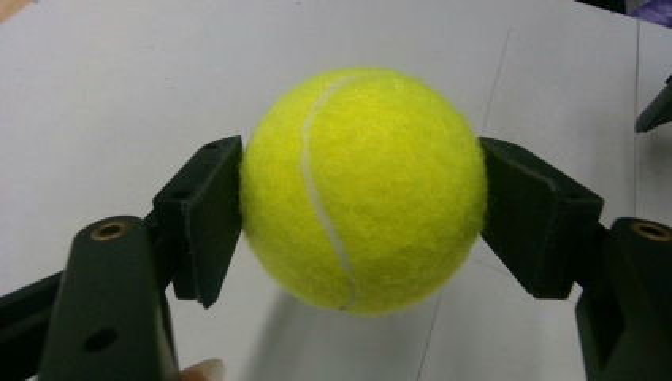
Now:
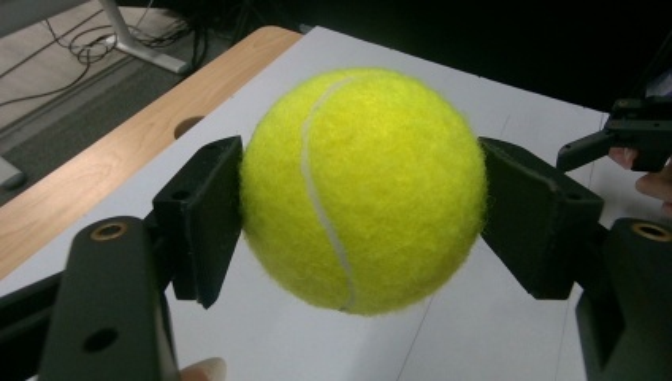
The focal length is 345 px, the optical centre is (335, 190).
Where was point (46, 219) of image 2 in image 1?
out of view
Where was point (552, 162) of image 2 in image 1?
[577, 103]
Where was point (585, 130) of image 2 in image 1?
[615, 45]
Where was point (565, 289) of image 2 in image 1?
on the gripper
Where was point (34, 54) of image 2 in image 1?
out of view
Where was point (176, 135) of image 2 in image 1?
out of view
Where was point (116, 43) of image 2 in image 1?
out of view
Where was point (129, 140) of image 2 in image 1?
out of view
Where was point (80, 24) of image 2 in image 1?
out of view
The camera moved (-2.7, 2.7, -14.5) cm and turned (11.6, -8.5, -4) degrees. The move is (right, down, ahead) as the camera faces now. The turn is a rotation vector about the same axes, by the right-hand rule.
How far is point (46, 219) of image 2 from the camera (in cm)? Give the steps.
Same point in image 1: out of view, so can't triangulate
Depth by eye ≈ 33.2 cm
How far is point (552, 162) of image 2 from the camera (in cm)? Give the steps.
Same point in image 1: (577, 103)
Lens distortion: small
Without the rotation = (577, 103) rotated by (-11.6, 8.5, 4) degrees = (658, 189)
Disparity in x = 658 − 552 = 106 px
Pixels from centre = 658 − 335 = 323 px
Depth = (focal length × move right − pixels from centre × move ahead) ÷ disparity = (345 × (-2.7) − 323 × (-14.5)) ÷ 106 = (-931.5 − (-4683.5)) ÷ 106 = 3752 ÷ 106 = 35.4 cm
